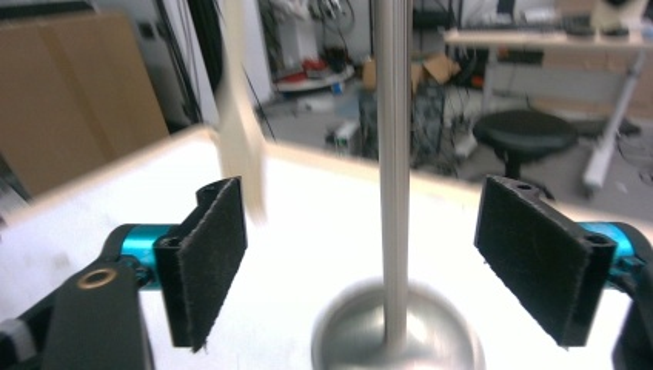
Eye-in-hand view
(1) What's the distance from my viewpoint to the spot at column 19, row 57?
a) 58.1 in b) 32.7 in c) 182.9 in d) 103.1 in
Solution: a)
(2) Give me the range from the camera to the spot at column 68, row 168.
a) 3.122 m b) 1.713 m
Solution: b)
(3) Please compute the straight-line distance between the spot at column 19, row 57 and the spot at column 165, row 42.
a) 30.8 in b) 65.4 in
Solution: a)
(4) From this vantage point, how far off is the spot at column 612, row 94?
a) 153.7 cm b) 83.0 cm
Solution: a)
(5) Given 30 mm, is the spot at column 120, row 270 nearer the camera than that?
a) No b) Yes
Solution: a)
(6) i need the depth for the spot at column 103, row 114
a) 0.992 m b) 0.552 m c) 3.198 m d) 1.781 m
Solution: d)
